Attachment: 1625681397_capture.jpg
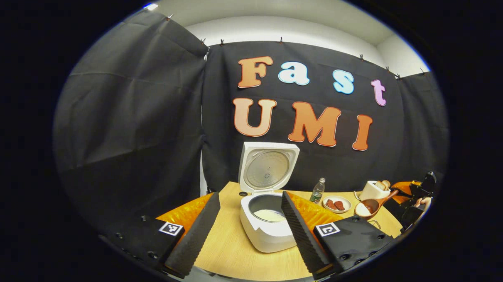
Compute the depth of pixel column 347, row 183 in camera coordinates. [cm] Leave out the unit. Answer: 81.1
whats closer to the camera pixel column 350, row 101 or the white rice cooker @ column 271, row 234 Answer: white rice cooker @ column 271, row 234
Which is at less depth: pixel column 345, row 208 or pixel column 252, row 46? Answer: pixel column 345, row 208
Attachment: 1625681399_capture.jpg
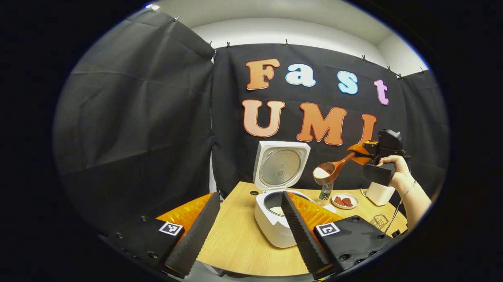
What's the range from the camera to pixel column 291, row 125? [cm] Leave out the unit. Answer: 90.2
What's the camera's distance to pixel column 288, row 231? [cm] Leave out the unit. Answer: 28.9
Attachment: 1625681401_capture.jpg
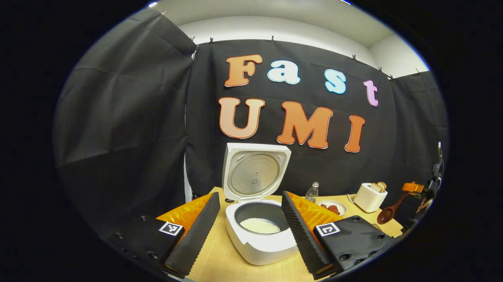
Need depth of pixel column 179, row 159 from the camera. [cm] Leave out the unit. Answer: 88.3
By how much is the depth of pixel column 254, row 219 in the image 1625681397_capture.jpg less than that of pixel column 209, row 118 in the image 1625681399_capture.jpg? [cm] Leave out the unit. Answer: 67.0
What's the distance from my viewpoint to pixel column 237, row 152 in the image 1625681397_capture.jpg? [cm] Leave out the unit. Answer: 101.4
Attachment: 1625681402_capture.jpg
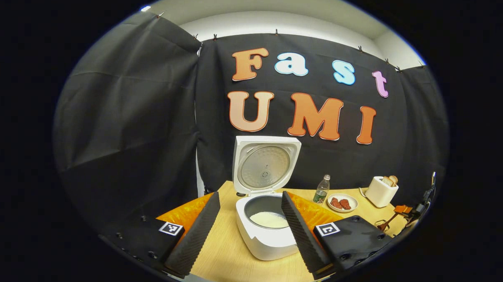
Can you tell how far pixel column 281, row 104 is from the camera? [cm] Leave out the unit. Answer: 79.3
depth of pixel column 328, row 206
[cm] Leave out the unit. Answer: 54.6
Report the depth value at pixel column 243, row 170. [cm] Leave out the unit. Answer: 42.2
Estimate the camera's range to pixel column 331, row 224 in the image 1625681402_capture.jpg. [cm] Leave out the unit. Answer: 6.3
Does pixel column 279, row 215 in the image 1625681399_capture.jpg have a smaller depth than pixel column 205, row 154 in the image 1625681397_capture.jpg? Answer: Yes.
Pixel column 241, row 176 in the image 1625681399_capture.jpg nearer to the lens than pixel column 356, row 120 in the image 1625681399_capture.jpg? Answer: No.
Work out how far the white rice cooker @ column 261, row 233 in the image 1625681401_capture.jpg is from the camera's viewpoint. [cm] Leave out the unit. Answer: 27.8
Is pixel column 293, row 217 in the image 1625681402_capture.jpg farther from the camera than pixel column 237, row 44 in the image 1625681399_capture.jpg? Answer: No.
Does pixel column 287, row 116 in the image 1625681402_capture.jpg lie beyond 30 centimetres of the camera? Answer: Yes.
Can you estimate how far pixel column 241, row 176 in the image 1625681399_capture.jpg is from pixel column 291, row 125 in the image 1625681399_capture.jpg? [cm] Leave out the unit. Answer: 63.0
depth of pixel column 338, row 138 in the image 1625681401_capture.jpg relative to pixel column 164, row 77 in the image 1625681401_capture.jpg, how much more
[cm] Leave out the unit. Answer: 17.2
